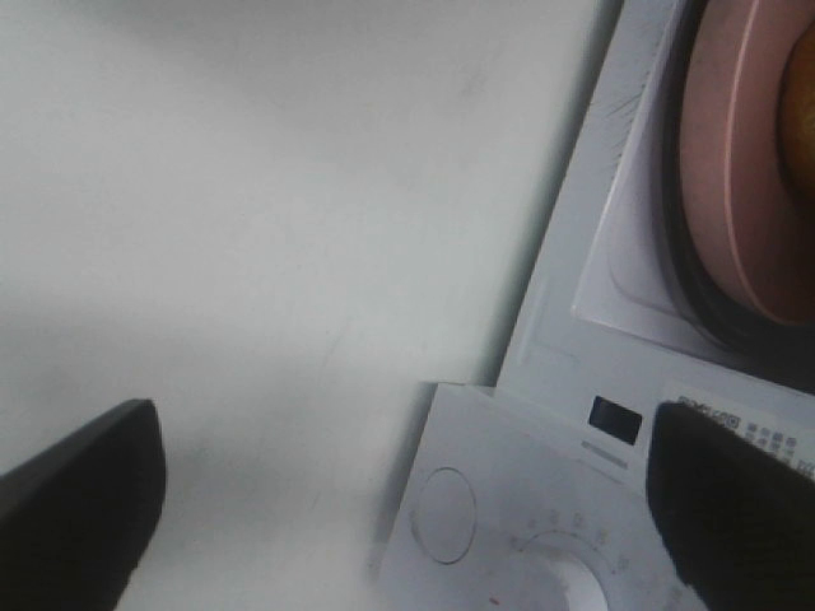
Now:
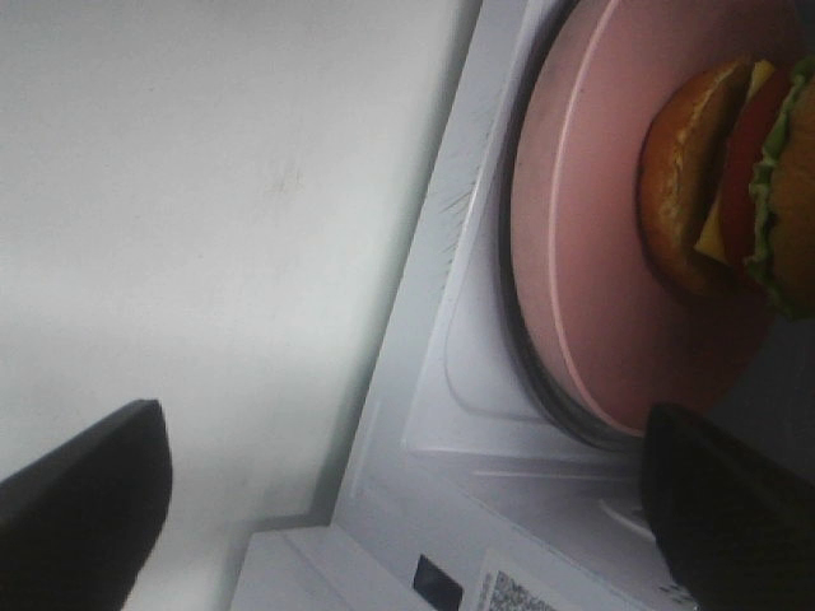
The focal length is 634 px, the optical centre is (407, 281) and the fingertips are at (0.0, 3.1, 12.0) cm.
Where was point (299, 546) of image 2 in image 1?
[477, 396]
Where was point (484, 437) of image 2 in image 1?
[636, 319]
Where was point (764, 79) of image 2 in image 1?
out of view
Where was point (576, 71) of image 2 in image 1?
out of view
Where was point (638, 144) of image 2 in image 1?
[782, 65]
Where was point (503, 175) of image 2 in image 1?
[669, 82]
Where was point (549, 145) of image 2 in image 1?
[733, 39]
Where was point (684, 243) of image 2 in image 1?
out of view
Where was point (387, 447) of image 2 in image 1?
[556, 315]
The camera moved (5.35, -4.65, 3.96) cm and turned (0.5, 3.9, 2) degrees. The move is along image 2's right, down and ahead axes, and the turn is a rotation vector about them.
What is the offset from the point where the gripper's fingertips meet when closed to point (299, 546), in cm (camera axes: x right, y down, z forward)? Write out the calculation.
Same point in image 1: (477, 396)
Lens distortion: small
Without the rotation = (477, 396) rotated by (-0.5, -3.9, -2) degrees = (438, 399)
Disparity in y = 399 - 546 = -147 px
Pixels from centre = 399 - 281 = 118 px
Depth = (focal length * move down - pixels from centre * move ahead) / disparity = (634 * (-4.65) - 118 * 3.96) / (-147) = (-2948.1 - 467.28) / (-147) = -3415.38 / (-147) = 23.2 cm
Right of the camera = (x - centre x) * depth / focal length = (299 - 407) * 23.2 / 634 = -4.0 cm
Down from the camera = (y - centre y) * depth / focal length = (546 - 281) * 23.2 / 634 = 9.7 cm
Offset = (right, down, depth) - fingertips = (-4.0, 9.7, 23.2) - (0.0, 3.1, 12.0) = (-4.0, 6.6, 11.2) cm
Between the fingers? no
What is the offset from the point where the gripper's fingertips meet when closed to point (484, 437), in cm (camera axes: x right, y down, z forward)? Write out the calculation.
Same point in image 1: (636, 319)
Lens distortion: small
Without the rotation = (636, 319) rotated by (-0.5, -3.9, -2) degrees = (590, 317)
Disparity in y = 317 - 437 = -120 px
Pixels from centre = 317 - 281 = 36 px
Depth = (focal length * move down - pixels from centre * move ahead) / disparity = (634 * (-4.65) - 36 * 3.96) / (-120) = (-2948.1 - 142.56) / (-120) = -3090.66 / (-120) = 25.8 cm
Right of the camera = (x - centre x) * depth / focal length = (484 - 407) * 25.8 / 634 = 3.1 cm
Down from the camera = (y - centre y) * depth / focal length = (437 - 281) * 25.8 / 634 = 6.3 cm
Offset = (right, down, depth) - fingertips = (3.1, 6.3, 25.8) - (0.0, 3.1, 12.0) = (3.1, 3.2, 13.8) cm
Between the fingers? no
